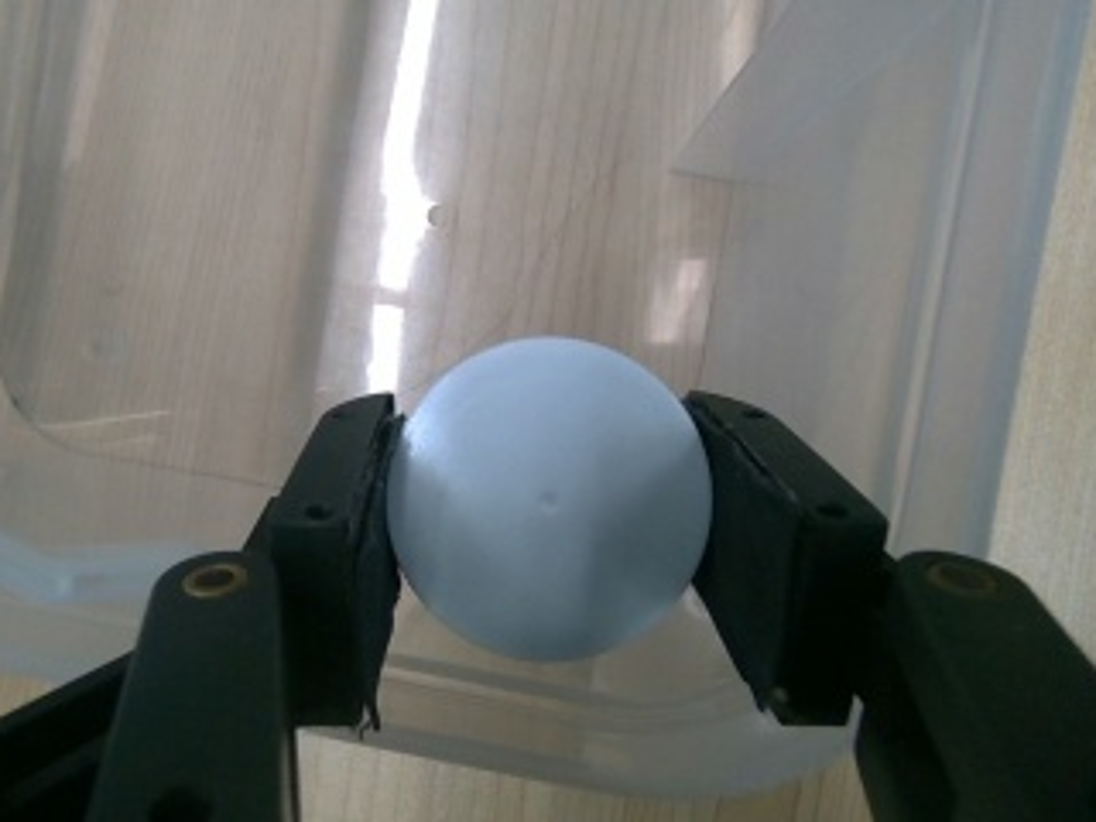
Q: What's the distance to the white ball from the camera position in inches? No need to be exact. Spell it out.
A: Three inches
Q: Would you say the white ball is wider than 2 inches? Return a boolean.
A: False
